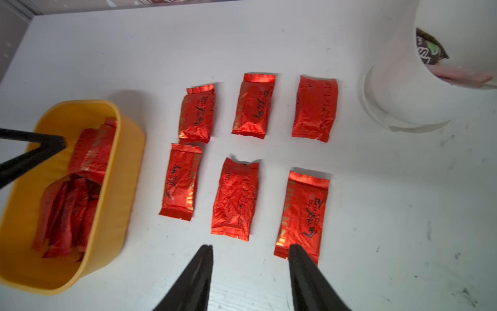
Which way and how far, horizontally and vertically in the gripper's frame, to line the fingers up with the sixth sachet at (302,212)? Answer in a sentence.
It's 70mm right and 80mm down in the gripper's frame.
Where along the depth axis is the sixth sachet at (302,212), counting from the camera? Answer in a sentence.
Its depth is about 231mm.
